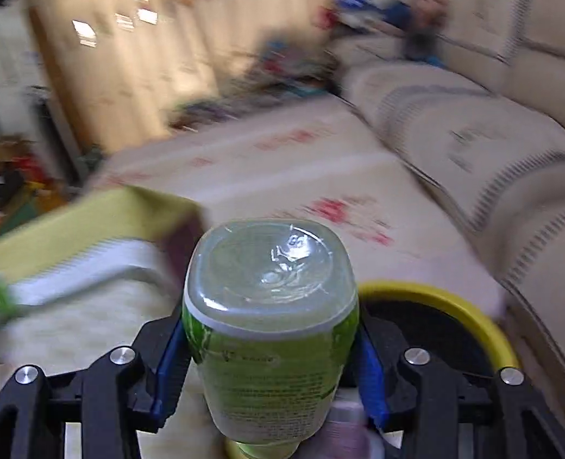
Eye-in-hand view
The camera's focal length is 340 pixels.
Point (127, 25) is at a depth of 216 cm.
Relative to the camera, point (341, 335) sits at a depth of 9 cm.
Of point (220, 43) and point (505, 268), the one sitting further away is point (220, 43).
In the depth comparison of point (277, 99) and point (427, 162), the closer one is point (427, 162).
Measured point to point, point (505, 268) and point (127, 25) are 293 cm apart.
